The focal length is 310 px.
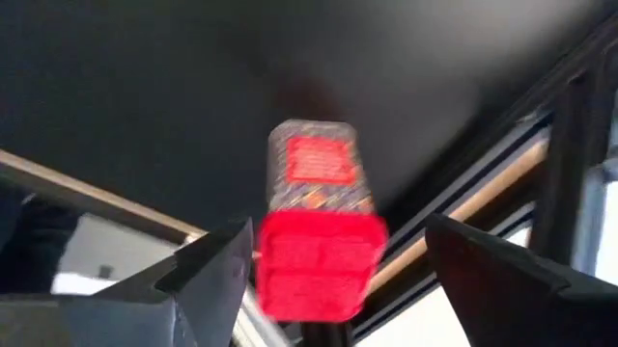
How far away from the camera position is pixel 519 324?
6.5 centimetres

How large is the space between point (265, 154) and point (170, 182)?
6.6 cm

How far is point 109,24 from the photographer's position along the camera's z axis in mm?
144

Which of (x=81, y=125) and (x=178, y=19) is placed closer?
(x=178, y=19)

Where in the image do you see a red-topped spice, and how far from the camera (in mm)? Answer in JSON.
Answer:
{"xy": [311, 229], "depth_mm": 119}

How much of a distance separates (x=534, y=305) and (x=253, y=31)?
149mm

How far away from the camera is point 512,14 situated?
0.15m

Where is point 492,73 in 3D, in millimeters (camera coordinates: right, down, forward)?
(98, -55, 169)

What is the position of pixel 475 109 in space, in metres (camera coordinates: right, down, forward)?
(0.094, -0.038, 0.180)

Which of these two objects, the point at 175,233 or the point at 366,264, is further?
the point at 175,233

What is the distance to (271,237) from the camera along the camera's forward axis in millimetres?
120

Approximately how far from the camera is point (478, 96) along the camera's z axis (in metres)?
0.18

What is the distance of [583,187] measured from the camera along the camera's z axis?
0.13 m

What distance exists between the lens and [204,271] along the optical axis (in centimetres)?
6.9

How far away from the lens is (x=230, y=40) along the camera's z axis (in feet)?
0.50

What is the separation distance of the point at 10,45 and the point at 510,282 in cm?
22.1

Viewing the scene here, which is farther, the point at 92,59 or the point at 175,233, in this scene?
the point at 175,233

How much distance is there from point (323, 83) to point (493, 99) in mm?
98
